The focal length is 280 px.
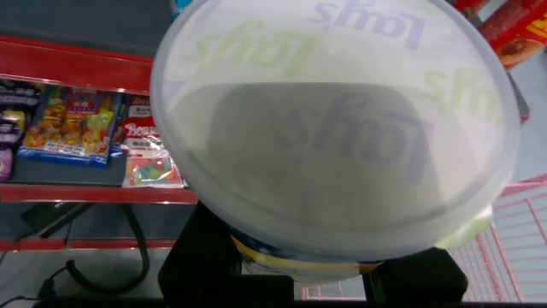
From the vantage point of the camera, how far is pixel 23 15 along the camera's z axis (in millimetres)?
270

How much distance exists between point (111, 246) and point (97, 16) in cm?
84.8

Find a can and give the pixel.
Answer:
(333,128)

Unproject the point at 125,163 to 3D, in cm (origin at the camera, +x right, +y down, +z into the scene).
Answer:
(-33.4, 2.6, 63.7)

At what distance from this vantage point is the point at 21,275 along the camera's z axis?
2.832 ft

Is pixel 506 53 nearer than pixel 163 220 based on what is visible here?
Yes

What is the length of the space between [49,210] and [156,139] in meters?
0.531

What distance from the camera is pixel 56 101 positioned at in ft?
2.058

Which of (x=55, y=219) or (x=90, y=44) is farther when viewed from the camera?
(x=55, y=219)

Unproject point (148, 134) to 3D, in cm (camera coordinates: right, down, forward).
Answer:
(-28.4, -4.1, 64.4)

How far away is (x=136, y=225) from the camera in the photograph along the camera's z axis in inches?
37.24

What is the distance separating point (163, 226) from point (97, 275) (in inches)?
9.88

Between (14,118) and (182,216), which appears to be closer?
(14,118)

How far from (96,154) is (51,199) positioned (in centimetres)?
13.9

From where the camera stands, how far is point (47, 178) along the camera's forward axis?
59.0 centimetres

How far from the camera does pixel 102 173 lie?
61.9 centimetres

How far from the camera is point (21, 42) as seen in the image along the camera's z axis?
262 mm

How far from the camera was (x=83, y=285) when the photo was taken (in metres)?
0.896
